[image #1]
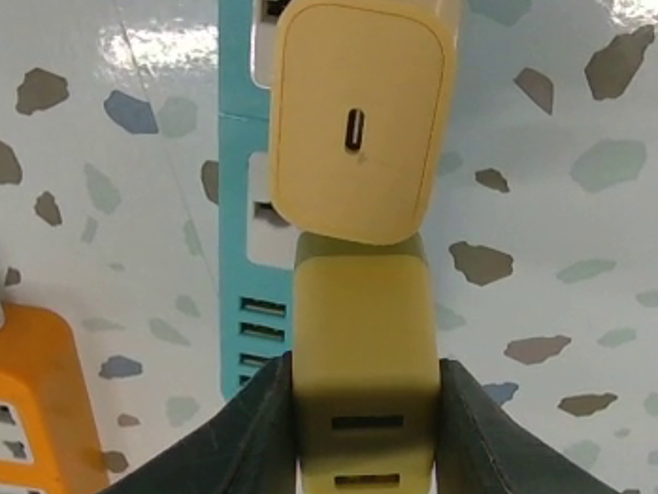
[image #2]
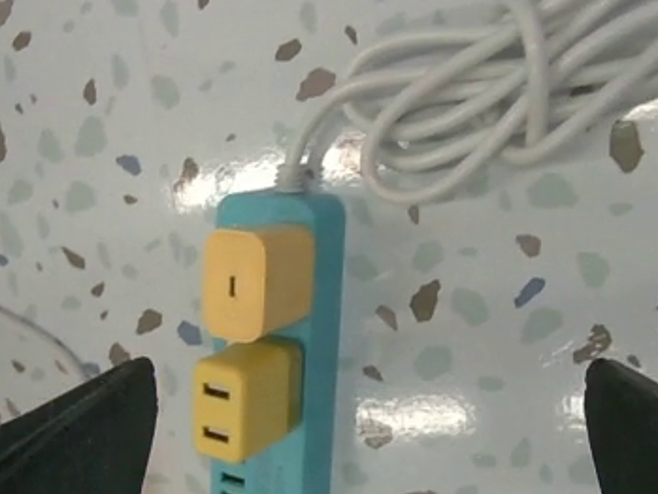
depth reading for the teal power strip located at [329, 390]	34.5 cm.
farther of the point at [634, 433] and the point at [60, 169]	The point at [60, 169].
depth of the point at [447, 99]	30.0 cm.
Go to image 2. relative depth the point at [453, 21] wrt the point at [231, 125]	-5.0 cm.
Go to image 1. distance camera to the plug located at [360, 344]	13.0 cm.
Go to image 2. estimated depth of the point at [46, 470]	10.3 cm.
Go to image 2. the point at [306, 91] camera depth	34.2 cm.
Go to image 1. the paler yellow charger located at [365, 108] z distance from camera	11.6 cm.
